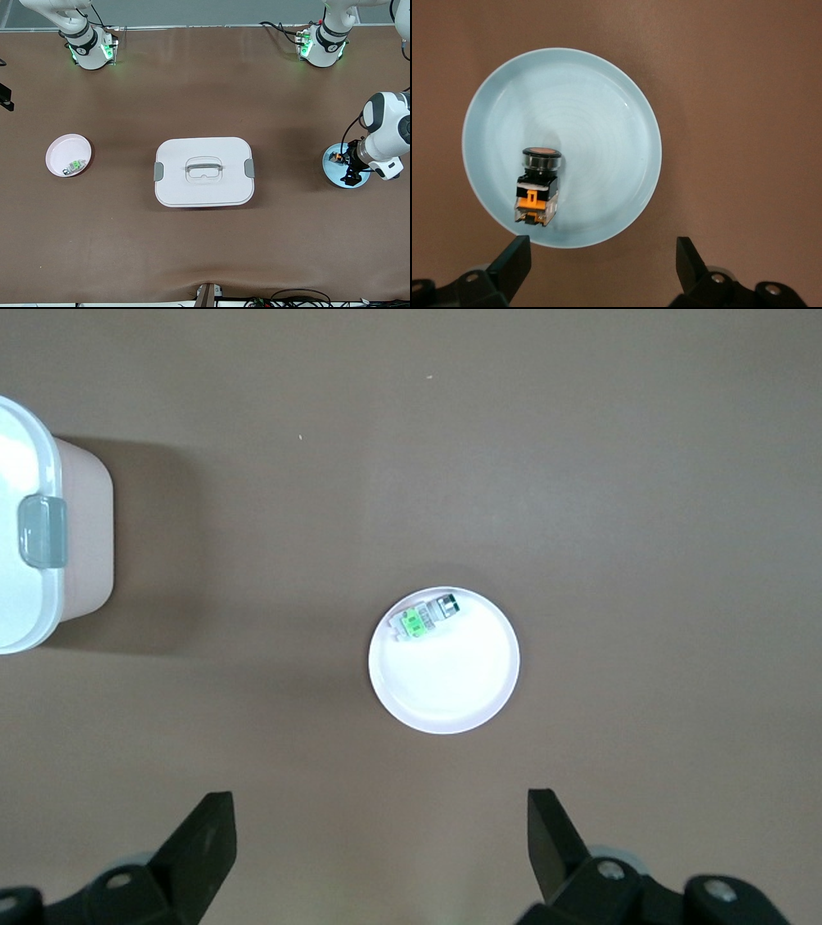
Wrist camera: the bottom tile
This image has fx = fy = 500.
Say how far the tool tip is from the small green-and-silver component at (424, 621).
16.9 inches
